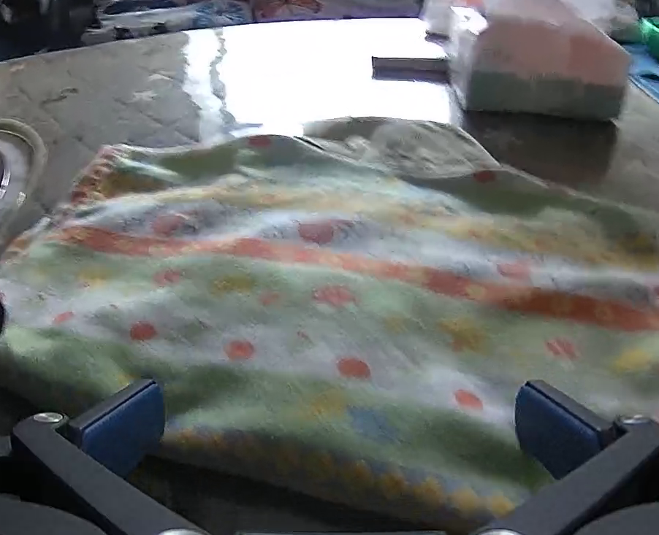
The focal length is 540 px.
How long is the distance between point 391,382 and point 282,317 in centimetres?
4.2

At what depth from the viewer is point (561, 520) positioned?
6.0 centimetres

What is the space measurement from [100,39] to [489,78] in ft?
5.351

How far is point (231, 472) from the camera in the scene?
0.151 m

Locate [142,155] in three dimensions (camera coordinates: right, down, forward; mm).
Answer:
(-99, -59, 273)

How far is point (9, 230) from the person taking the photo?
268mm

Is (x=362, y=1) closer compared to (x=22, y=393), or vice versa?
(x=22, y=393)

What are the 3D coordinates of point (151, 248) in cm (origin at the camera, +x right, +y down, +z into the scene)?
(-7.4, -0.8, 21.7)

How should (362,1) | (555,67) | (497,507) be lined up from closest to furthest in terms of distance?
(497,507) → (555,67) → (362,1)

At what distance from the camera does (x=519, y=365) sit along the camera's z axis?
168 mm

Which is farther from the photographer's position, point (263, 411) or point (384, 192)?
point (384, 192)

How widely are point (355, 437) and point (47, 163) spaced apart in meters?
0.290

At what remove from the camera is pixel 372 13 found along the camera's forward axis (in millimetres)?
1706

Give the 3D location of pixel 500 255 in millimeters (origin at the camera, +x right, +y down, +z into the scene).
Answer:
(67, -5, 206)

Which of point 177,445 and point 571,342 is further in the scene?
point 571,342

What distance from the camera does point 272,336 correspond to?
0.170 metres

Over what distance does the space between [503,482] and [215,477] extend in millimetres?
85

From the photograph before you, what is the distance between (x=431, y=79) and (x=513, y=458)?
1.092 ft

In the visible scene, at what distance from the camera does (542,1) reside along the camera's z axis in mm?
343

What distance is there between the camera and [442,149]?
0.898 feet

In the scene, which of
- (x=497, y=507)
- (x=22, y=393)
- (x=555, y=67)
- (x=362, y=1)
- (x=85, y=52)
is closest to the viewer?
(x=497, y=507)

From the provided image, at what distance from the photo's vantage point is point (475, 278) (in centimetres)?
19.3

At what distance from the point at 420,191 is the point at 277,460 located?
0.469 feet
